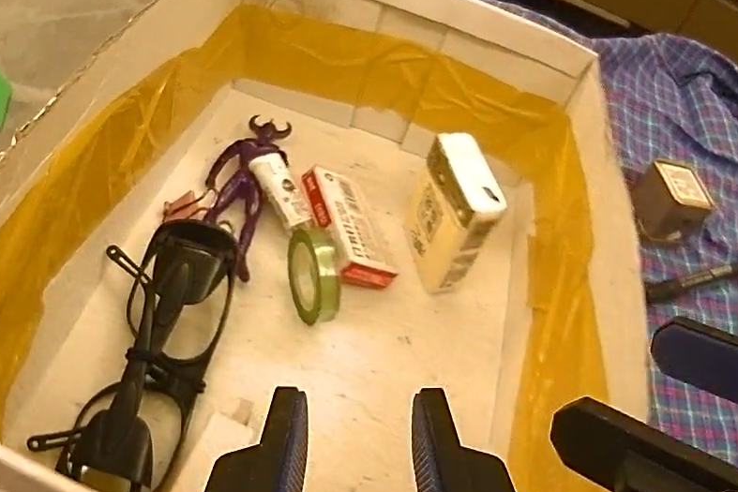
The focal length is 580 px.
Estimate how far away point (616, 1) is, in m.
1.390
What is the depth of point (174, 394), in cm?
24.7
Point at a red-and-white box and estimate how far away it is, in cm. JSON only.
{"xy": [338, 203], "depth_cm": 30.8}
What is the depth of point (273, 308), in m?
0.291
